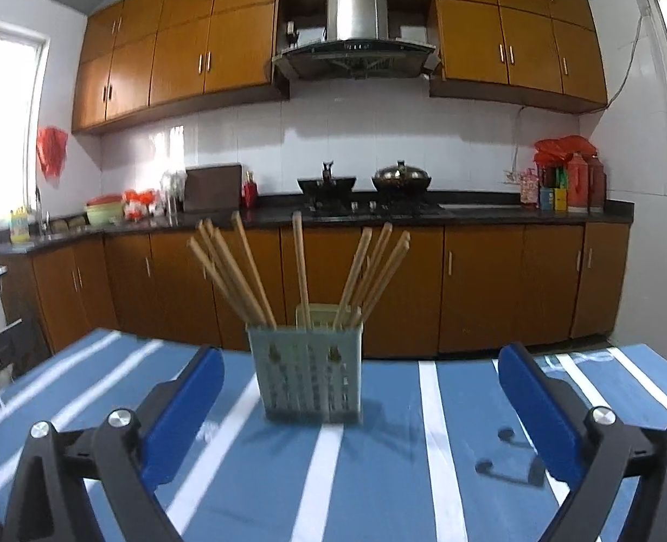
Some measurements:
the spot at pixel column 350, row 88 depth (meters) = 1.85
the spot at pixel column 460, row 336 distance from lens (meters) = 1.59
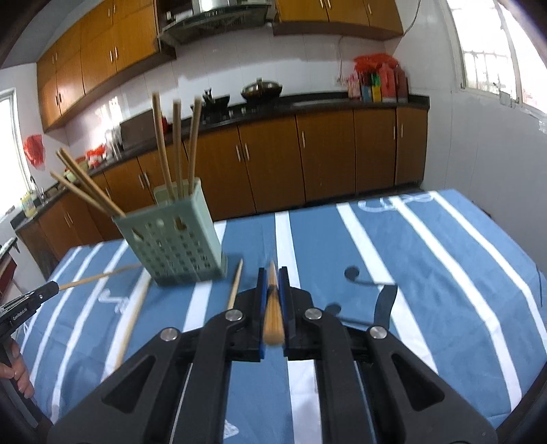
the spot at pixel column 299, row 65 depth (meters) = 1.47
the spot at pixel column 213, row 164 distance from lens (meters) = 1.35
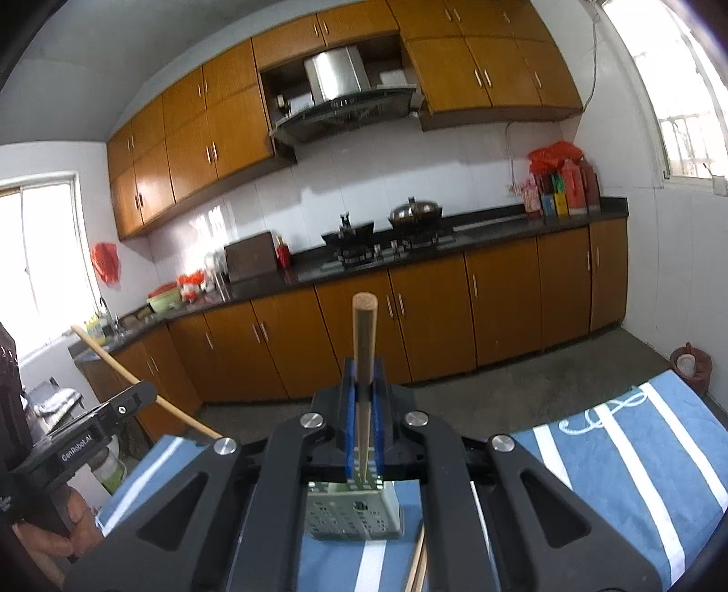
the spot at pixel column 202, row 407 depth (meters) = 1.77
the spot at pixel column 148, row 369 distance from lens (meters) = 1.33
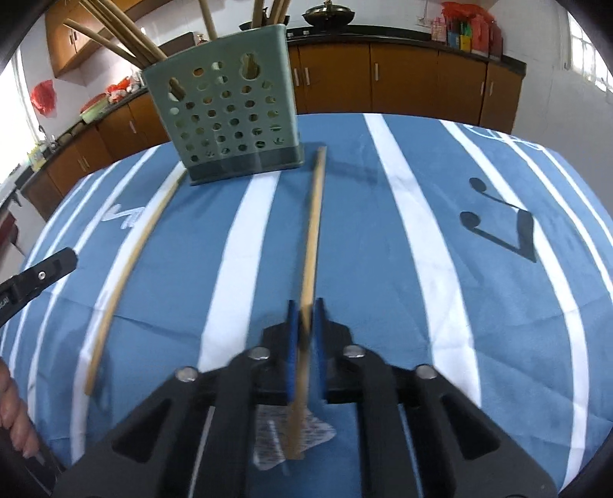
the spot at pixel column 201, row 365 depth (meters) = 0.12
the spot at pixel column 435, row 239 distance from lens (meters) = 0.15
